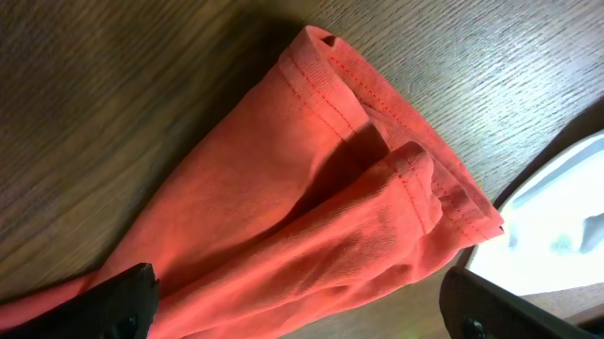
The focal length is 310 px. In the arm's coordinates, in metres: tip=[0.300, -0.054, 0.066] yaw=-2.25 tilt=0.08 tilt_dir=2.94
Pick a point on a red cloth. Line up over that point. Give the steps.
Red cloth: at (319, 203)
Going straight down, the gripper lands at: (295, 185)
Gap right in the image ≈ 0.011 m
Gap up in the image ≈ -0.012 m
Image right, in the arm's axes = (cos(yaw), sin(yaw)) = (cos(-2.25), sin(-2.25)) = (-0.628, -0.778)
Image up, in the arm's axes = (-sin(yaw), cos(yaw)) = (0.778, -0.628)
Move = gap right · image right + gap up · image up = 0.011 · (-0.628, -0.778) + (-0.012) · (0.778, -0.628) = (-0.016, -0.001) m
Goal = tip + move = (0.300, -0.054) + (-0.016, -0.001) = (0.284, -0.055) m
Length of the move = √((-0.016)² + (-0.001)²) = 0.016 m
Lined up already (within 0.02 m)? 0.016 < 0.02, so yes
